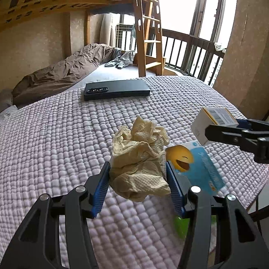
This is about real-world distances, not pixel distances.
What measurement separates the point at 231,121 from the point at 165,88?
9.39 inches

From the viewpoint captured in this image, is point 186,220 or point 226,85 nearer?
point 186,220

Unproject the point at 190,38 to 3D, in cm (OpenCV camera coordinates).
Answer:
(84.4, -146.3, 138.0)

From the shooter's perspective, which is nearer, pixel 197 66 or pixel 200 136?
pixel 200 136

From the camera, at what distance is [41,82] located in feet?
3.457

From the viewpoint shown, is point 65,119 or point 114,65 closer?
point 65,119

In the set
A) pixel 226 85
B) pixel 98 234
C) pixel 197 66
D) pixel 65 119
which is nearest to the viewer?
pixel 98 234

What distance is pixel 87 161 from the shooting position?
17.0 centimetres

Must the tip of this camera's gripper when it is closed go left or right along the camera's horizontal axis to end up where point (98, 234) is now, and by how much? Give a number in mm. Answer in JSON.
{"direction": "left", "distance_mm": 44}

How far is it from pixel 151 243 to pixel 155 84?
1.204ft

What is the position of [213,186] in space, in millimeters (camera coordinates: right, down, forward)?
(103, 68, 133)

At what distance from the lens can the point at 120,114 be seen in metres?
0.242

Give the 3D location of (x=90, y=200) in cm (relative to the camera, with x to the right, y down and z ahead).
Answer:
(-2.8, 4.1, 7.0)

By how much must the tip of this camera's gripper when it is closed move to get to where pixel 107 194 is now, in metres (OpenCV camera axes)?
(-0.035, 0.038, 0.011)

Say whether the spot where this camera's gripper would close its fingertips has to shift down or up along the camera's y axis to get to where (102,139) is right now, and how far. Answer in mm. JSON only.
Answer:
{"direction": "up", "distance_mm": 28}

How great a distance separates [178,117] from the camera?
25.4cm

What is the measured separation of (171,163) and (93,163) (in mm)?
112

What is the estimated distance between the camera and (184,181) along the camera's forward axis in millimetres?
83

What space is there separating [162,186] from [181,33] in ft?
7.238

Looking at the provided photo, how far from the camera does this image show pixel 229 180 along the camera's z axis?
159mm

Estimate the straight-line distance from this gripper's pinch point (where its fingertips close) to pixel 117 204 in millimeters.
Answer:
53

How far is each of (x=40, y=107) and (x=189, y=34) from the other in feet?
6.917

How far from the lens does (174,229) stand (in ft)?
0.379

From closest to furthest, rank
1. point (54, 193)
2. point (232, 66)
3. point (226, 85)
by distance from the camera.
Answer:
1. point (54, 193)
2. point (232, 66)
3. point (226, 85)

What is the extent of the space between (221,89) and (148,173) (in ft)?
4.470

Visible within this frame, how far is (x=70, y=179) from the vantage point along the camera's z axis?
0.488 ft

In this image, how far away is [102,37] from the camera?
5.897 feet
